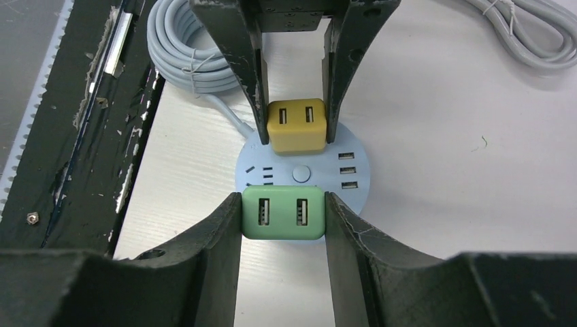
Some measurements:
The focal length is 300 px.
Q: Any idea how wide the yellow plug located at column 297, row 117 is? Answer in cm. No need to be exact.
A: 4 centimeters
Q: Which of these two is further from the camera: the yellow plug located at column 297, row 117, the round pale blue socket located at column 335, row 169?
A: the round pale blue socket
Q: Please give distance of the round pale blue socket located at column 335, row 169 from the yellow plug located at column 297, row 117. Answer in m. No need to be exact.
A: 0.06 meters
